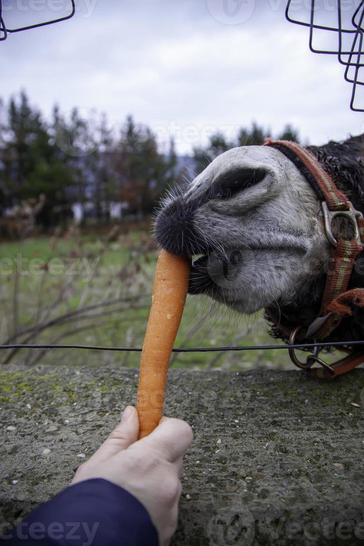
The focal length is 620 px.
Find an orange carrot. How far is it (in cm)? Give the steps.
Pixel: (160, 337)
Endpoints: (141, 437), (175, 257)
Span in the image = sqrt((175 - 141)^2 + (437 - 257)^2) = 183 px
Actual span ≈ 15.5 cm
Distance = focal length * actual span / span in the image = 620 * 15.5 / 183 = 52.5 cm
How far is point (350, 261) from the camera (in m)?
0.559
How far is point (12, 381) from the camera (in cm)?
64.9
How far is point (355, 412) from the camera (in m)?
0.579
